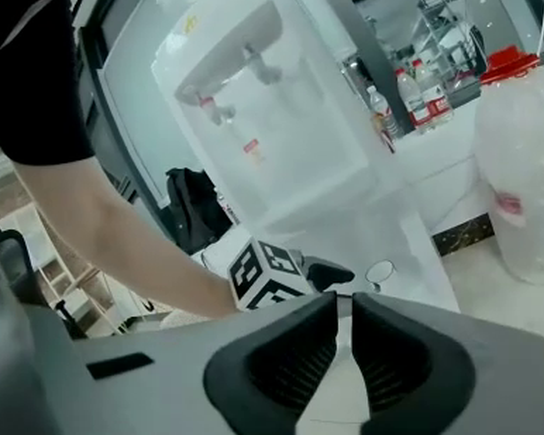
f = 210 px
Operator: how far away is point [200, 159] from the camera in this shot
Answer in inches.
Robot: The depth is 16.7 in.
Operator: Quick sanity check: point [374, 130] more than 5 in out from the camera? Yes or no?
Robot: Yes.
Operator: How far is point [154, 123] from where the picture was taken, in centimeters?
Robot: 141.1 cm or so.
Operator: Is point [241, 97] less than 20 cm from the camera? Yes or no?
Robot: No.
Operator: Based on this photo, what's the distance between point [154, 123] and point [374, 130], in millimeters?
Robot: Somewhere around 1592 mm.
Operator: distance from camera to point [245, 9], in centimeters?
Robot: About 25.4 cm.
